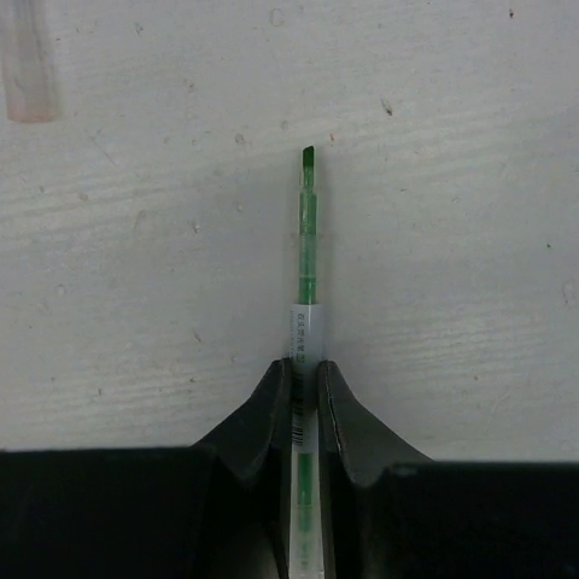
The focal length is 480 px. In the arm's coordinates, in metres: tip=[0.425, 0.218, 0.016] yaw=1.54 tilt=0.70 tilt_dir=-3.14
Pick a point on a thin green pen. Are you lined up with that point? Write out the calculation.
Thin green pen: pixel (305, 561)
Going straight down, the gripper lands at: (304, 354)
Gap right in the image ≈ 0.000 m
Gap up in the image ≈ -0.078 m
Image right, in the arm's axes = (cos(yaw), sin(yaw)) = (cos(1.54), sin(1.54)) = (0.031, 1.000)
Image up, in the arm's axes = (-sin(yaw), cos(yaw)) = (-1.000, 0.031)
Move = gap right × image right + gap up × image up = 0.000 × (0.031, 1.000) + (-0.078) × (-1.000, 0.031) = (0.078, -0.002) m
Goal = tip + move = (0.425, 0.218) + (0.078, -0.002) = (0.503, 0.216) m
Length of the move = √(0.078² + (-0.002)²) = 0.078 m
Lined up (within 0.02 m)? 0.078 ≥ 0.02, so no
